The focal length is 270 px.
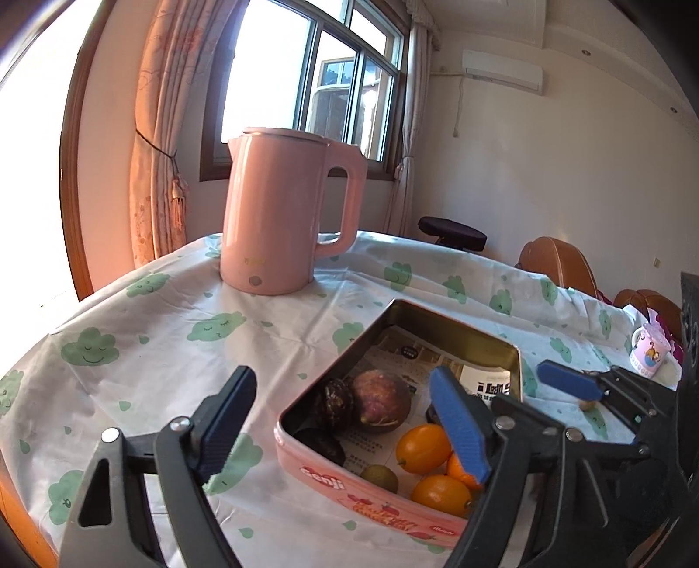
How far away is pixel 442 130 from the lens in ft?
6.676

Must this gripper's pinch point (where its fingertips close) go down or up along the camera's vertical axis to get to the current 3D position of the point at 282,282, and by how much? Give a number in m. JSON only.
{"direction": "up", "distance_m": 0.056}

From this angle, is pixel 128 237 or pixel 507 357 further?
pixel 128 237

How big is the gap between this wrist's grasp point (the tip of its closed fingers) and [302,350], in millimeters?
133

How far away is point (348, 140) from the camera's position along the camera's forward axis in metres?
1.605

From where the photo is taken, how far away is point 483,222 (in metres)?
2.168

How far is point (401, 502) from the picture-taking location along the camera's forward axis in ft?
0.327

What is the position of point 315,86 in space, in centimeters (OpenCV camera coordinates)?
(-15.1, -121.4, 116.4)

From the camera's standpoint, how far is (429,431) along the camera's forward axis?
0.502ft

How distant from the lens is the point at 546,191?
1.736m

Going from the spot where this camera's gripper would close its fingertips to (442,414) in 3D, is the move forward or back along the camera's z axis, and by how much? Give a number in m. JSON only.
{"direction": "back", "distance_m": 0.036}

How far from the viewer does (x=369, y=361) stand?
25.2 cm

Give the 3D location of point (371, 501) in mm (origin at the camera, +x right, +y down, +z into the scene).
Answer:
(16, 107, 111)

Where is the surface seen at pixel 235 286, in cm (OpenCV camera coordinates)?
(-14.3, -1.7, 33.7)

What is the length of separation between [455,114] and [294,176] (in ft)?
8.316

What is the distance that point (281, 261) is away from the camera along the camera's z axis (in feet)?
1.096

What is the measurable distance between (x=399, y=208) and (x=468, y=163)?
0.827 meters

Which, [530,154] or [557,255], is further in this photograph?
[530,154]

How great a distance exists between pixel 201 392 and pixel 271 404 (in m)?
0.060

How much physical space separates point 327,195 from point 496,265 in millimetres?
1315

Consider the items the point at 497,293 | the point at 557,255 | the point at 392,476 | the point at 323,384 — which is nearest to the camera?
the point at 392,476

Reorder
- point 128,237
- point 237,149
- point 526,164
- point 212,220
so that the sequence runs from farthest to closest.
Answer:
1. point 526,164
2. point 212,220
3. point 128,237
4. point 237,149

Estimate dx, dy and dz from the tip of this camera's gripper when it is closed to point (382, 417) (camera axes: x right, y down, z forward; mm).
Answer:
(26, 42, 29)

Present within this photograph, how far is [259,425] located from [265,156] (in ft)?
0.906

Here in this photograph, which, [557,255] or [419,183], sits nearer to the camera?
[557,255]

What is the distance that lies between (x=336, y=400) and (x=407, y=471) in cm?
7.0

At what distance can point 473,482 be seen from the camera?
120mm
